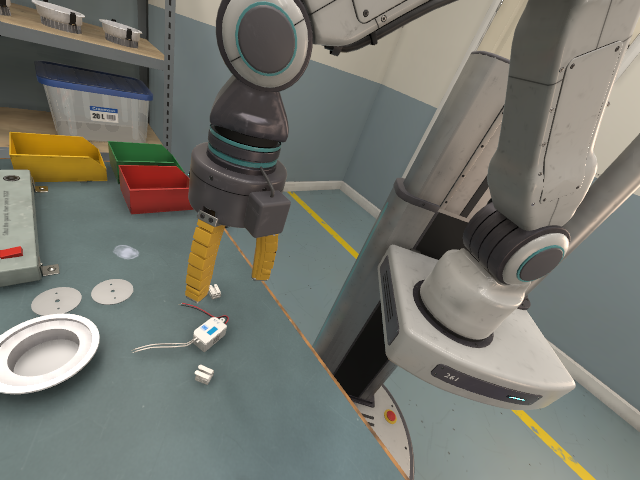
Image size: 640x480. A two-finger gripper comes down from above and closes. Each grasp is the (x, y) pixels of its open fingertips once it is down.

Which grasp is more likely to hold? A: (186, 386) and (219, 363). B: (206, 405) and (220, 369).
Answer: A

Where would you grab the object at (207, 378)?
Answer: [[196, 388], [211, 364]]

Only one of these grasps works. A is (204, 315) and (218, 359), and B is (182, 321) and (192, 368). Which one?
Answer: A

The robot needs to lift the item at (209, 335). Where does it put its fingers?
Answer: [[181, 349], [233, 326]]

